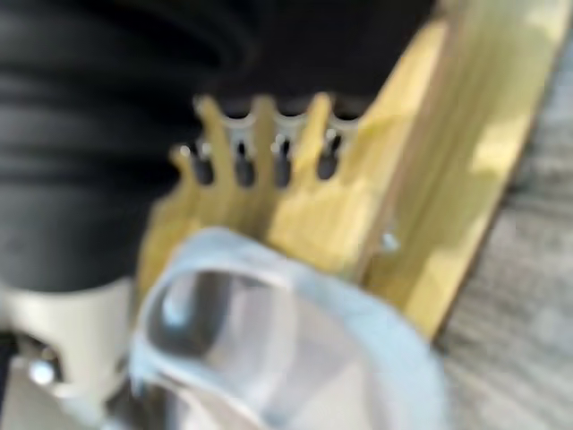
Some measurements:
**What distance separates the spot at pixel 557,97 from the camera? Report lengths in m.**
0.293 m

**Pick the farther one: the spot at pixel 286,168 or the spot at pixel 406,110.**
the spot at pixel 406,110

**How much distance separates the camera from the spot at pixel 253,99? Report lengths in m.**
0.094 m

